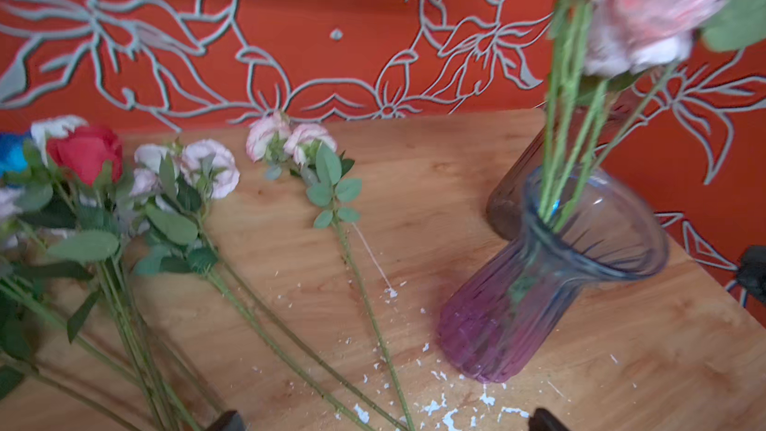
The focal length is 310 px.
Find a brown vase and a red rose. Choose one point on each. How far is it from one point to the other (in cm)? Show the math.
Brown vase: at (504, 201), depth ≈ 47.8 cm
Red rose: at (91, 146), depth ≈ 29.4 cm
Difference across the image ≈ 46.5 cm
Depth difference = 47.8 - 29.4 = 18.4 cm
Total distance = √(difference across the image² + depth difference²) = √(46.5² + 18.4²) = 50.0 cm
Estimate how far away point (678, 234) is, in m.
0.631
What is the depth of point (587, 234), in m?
0.253
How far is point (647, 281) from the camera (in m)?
0.497
